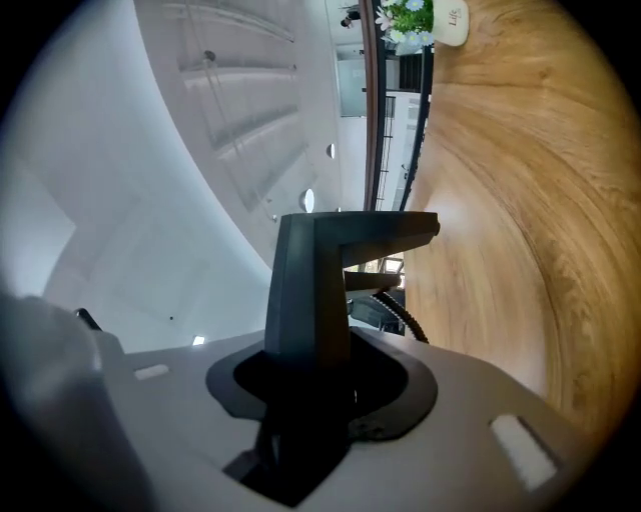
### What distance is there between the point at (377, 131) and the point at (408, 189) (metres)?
Around 0.385 m

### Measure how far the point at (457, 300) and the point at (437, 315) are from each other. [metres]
Around 0.100 m

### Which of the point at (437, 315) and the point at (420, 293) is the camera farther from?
The point at (420, 293)

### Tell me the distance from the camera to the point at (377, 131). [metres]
Around 0.551 m

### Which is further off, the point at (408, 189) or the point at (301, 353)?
The point at (408, 189)

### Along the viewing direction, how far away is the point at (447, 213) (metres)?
Around 0.357 m

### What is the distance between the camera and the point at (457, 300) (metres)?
Around 0.276 m

